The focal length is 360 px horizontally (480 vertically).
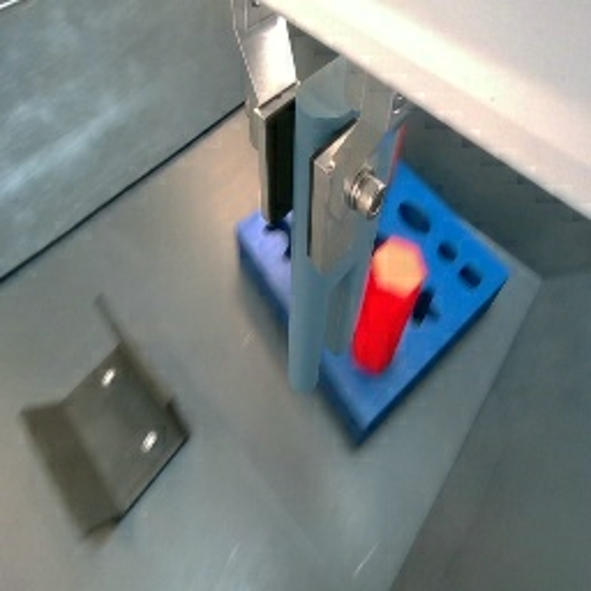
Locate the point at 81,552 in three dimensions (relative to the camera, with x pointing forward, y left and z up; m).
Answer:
(0.323, 0.187, -0.175)

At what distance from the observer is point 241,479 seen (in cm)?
35.3

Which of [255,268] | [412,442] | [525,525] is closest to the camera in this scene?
[525,525]

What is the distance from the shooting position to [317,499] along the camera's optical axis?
0.346m

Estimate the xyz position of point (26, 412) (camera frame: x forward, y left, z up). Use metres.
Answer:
(0.343, 0.252, -0.084)

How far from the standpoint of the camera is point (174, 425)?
366 millimetres

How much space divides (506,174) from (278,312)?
0.320 meters

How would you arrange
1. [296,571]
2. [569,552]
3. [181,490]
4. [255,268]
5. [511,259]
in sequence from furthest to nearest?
[511,259] → [255,268] → [181,490] → [296,571] → [569,552]

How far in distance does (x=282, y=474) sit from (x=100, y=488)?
0.172 m

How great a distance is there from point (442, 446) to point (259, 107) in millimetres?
339

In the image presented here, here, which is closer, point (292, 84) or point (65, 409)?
point (292, 84)

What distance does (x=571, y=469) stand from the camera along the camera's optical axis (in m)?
0.286

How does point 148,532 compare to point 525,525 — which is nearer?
point 525,525

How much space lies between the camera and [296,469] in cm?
35.8

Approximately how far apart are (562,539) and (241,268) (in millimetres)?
367

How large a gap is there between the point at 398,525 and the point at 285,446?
12.0 centimetres

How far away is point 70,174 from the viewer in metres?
0.483

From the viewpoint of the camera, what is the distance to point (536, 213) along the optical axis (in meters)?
0.444

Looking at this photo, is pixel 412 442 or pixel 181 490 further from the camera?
pixel 412 442

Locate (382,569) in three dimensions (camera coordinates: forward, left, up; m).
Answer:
(0.321, -0.084, -0.184)

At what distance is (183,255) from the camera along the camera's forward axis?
0.474m

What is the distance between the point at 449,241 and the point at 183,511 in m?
0.363

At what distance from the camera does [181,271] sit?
462 millimetres
